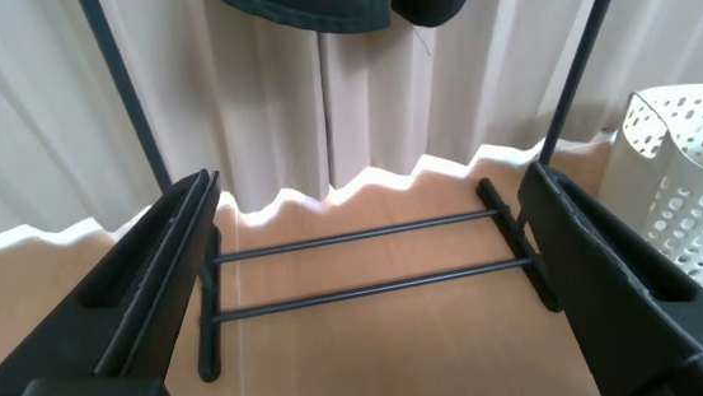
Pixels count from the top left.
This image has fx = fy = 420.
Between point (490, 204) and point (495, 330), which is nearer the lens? point (495, 330)
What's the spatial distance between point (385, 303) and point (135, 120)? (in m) 0.628
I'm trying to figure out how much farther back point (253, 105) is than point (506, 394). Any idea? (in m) 0.165
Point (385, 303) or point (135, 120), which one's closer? point (135, 120)
